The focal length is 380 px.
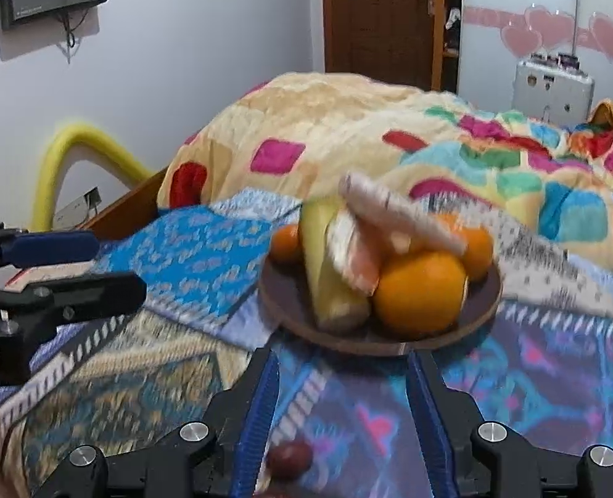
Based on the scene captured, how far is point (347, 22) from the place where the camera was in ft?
7.786

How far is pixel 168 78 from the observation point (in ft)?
4.792

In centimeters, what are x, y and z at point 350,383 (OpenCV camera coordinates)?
(2.7, 8.3, 22.6)

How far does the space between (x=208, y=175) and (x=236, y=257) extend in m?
0.427

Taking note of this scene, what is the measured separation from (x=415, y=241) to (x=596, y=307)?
17.7cm

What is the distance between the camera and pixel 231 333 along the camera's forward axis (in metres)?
0.272

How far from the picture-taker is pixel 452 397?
0.085 meters

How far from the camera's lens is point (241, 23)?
1.801 m

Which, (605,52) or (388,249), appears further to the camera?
(605,52)

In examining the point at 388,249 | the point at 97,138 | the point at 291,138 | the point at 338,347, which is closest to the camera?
the point at 338,347

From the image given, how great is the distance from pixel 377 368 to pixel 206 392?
0.112 meters

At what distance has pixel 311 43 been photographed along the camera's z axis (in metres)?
2.555

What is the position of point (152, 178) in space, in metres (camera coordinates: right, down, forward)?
(-0.339, -0.156, 0.779)

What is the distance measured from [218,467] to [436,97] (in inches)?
39.82

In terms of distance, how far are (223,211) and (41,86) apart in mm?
967

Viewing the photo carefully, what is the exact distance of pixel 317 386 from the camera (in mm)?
226

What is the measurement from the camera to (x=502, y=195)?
51.1 cm

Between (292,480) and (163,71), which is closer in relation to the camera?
(292,480)

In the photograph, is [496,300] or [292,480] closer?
[292,480]

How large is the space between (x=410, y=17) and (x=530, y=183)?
2219 millimetres

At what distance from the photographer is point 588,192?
493 mm

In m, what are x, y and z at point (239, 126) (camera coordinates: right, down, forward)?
(-0.141, -0.253, 0.754)

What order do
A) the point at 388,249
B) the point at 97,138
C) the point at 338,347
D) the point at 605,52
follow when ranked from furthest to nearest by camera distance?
the point at 605,52, the point at 97,138, the point at 388,249, the point at 338,347
